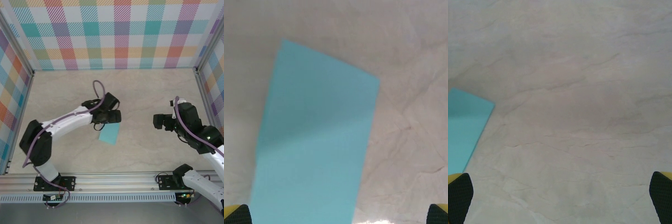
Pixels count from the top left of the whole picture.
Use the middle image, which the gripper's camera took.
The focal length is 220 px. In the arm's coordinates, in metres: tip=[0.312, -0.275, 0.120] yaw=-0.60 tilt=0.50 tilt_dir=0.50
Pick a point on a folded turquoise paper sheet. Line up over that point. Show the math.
Folded turquoise paper sheet: at (312, 172)
Going straight down, the gripper lands at: (309, 171)
Error right in the image ≈ 0.002 m
Error up in the image ≈ -0.001 m
Image right, in the arm's axes = (cos(yaw), sin(yaw)) = (cos(-0.60), sin(-0.60)) = (0.825, -0.565)
Image up, in the arm's axes = (-sin(yaw), cos(yaw)) = (0.565, 0.825)
Move = error right * image right + error up * image up = 0.002 * (0.825, -0.565) + (-0.001) * (0.565, 0.825) = (0.001, -0.002) m
Target = tip + move = (0.312, -0.275) + (0.001, -0.002) = (0.313, -0.277) m
Length of the move = sqrt(0.001^2 + (-0.002)^2) = 0.002 m
Lined up to begin with (within 0.02 m)? 0.002 < 0.02, so yes
